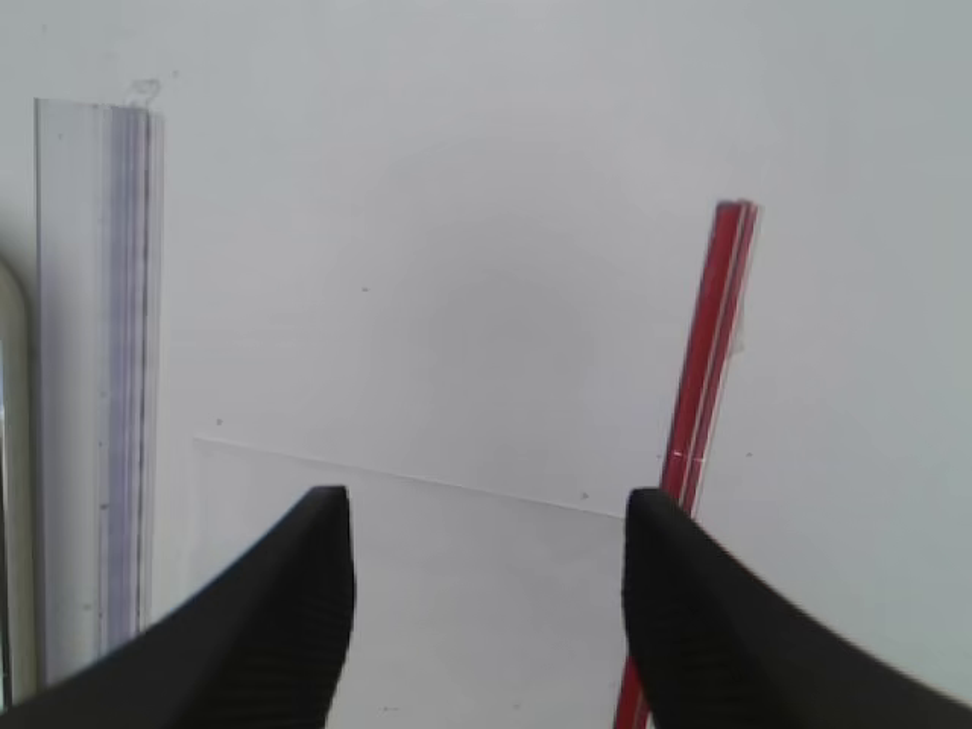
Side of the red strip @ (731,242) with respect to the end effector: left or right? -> Right, judging by the image.
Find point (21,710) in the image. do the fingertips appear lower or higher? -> The fingertips are higher in the image.
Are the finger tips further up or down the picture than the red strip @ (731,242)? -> In the picture, the finger tips appear further down.
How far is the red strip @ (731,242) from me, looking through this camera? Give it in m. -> Maybe 0.205 m.
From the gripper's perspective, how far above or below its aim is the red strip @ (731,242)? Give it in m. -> Looks like 0.024 m up.
